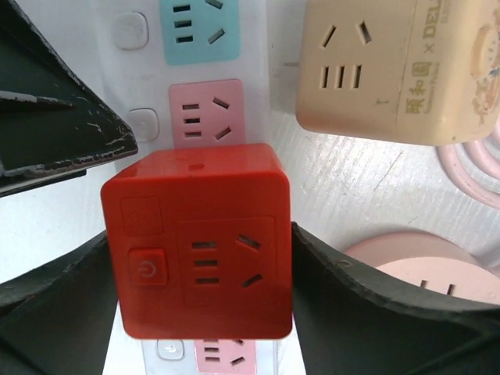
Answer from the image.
If the wrist camera were remounted upside down, on which side of the gripper would the beige adapter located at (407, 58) show up in its photos, left or right?
left

To approach the beige adapter from the side away from the red plug, do I come in from the left or right, in the camera view?
right

